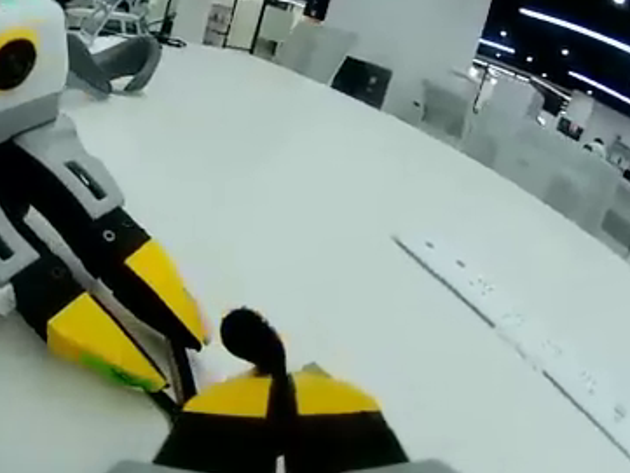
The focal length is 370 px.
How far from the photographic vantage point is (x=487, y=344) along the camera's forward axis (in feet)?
0.80

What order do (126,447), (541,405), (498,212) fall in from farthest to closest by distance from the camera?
(498,212)
(541,405)
(126,447)

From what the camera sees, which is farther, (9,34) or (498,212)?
(498,212)

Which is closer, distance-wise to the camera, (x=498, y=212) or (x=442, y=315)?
(x=442, y=315)

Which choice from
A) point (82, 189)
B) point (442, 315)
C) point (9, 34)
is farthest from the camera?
point (442, 315)

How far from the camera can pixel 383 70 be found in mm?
2560

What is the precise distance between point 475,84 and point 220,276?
2592mm

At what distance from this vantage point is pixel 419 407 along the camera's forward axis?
0.582 ft

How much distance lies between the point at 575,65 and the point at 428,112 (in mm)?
4780

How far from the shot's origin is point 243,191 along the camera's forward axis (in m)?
0.33

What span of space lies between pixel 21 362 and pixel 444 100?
2652mm

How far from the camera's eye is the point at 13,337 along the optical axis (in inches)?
4.83

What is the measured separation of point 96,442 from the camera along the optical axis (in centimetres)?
10.7

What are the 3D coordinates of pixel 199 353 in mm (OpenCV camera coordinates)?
(-54, 58, 166)

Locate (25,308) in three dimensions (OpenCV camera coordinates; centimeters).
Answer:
(-10.7, 3.1, 10.5)

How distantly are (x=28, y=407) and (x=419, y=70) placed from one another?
3190 mm

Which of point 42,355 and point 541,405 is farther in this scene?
point 541,405

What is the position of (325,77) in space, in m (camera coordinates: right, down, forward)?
(0.052, -0.638, 1.388)

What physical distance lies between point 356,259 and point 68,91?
1.593ft

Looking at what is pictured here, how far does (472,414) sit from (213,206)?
0.791ft

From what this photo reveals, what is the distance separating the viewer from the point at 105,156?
0.30 metres

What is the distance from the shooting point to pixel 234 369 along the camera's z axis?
0.17 m

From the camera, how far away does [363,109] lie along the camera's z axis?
1090 mm
